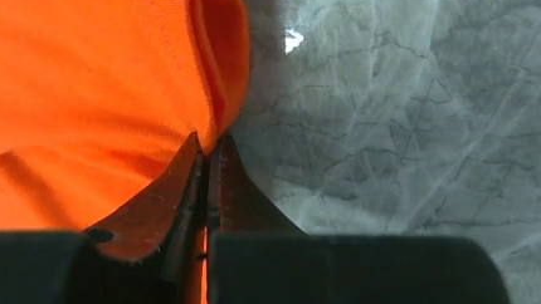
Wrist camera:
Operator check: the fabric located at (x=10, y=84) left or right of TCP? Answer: left
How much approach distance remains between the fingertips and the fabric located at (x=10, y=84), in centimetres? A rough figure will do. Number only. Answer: 3
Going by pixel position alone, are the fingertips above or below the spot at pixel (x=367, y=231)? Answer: above
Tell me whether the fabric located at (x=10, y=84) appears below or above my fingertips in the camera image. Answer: above
